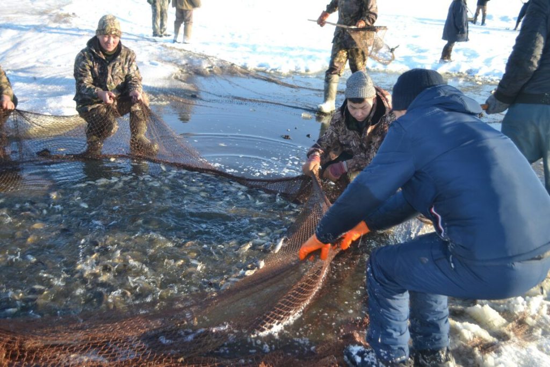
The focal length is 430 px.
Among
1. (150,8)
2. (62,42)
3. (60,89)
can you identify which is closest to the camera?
(60,89)

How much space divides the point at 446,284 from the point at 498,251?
0.34 meters

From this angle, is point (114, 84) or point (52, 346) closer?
point (52, 346)

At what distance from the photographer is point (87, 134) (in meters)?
5.73

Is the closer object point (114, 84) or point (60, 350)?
point (60, 350)

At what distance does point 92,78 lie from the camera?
5.80 m

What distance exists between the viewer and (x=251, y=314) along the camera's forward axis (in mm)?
3137

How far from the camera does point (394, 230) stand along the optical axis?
14.9 ft

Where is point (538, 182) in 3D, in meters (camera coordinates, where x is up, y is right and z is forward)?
(0.01, 1.44, 2.33)

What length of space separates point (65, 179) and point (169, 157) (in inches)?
50.7

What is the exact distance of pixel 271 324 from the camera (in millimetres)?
3115

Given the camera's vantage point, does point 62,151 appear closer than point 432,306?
No

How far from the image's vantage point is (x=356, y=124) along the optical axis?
4652 mm

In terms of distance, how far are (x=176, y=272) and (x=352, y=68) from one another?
570 cm

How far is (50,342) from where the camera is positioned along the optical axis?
264 centimetres

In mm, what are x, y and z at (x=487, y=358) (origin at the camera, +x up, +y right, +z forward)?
(-1186, 1447, 2902)

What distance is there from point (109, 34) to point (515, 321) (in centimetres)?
547

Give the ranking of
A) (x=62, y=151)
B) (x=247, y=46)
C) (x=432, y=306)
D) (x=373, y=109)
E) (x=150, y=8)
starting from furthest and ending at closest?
(x=150, y=8) → (x=247, y=46) → (x=62, y=151) → (x=373, y=109) → (x=432, y=306)

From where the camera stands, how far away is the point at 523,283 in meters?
2.25

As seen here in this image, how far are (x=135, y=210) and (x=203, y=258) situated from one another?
1.16 m

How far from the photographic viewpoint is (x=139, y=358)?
2.61 meters

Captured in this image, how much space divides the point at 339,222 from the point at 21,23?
1520 cm

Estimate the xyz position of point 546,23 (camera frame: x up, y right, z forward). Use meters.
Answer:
(1.46, 2.48, 3.90)
